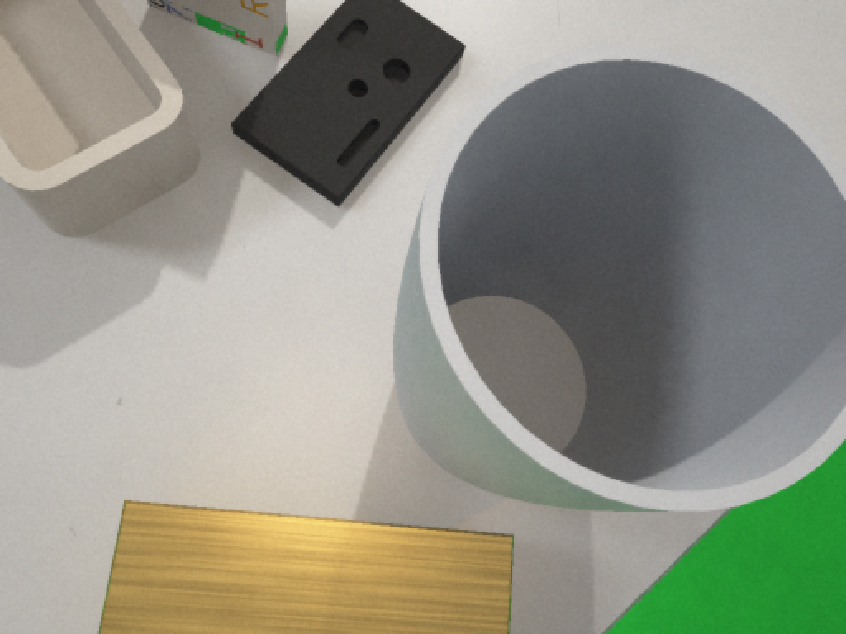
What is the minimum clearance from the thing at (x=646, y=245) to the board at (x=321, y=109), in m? 0.056
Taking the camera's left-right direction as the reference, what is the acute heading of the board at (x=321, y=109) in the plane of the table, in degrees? 56
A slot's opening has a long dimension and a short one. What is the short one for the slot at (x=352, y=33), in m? 0.008
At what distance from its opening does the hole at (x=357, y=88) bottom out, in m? 0.008
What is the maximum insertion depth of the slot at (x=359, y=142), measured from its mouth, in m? 0.005
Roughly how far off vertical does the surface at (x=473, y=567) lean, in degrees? 90
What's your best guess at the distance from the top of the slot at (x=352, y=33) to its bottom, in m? 0.003
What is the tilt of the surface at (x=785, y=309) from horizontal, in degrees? 89
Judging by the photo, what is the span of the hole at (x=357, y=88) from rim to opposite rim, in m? 0.009
